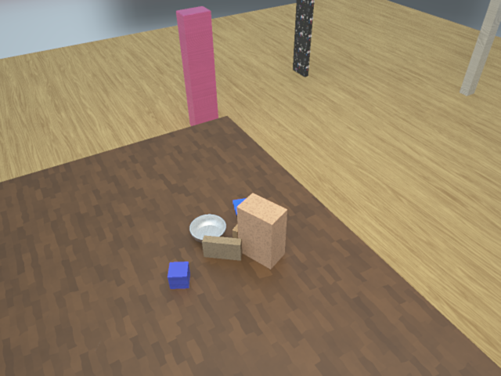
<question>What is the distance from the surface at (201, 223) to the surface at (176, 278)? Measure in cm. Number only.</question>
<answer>19.8</answer>
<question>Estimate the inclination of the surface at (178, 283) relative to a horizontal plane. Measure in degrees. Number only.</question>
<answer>90</answer>
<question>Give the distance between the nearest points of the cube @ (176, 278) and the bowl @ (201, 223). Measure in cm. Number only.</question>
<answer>8.1</answer>
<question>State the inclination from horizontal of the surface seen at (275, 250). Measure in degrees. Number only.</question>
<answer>90</answer>
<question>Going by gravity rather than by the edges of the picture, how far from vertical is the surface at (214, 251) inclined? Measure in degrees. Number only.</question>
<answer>0</answer>
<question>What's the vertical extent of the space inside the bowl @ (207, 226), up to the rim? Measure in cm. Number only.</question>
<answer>2.3</answer>
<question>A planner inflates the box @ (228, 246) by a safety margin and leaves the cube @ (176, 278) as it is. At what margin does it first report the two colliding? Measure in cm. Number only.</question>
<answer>5.5</answer>
